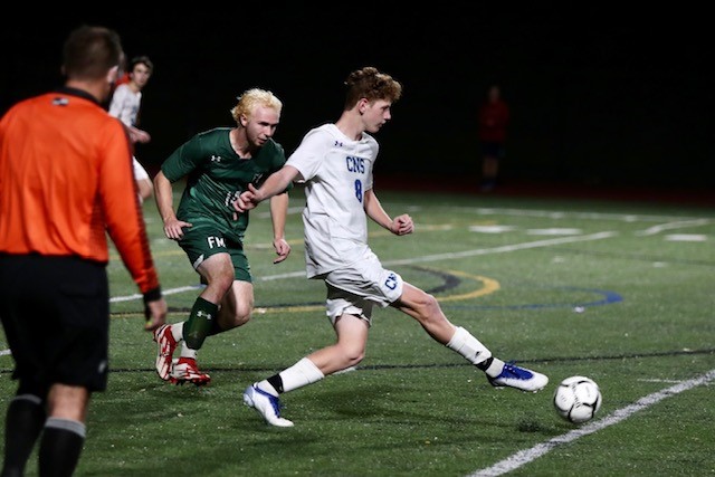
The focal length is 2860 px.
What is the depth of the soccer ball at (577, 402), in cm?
1504.7
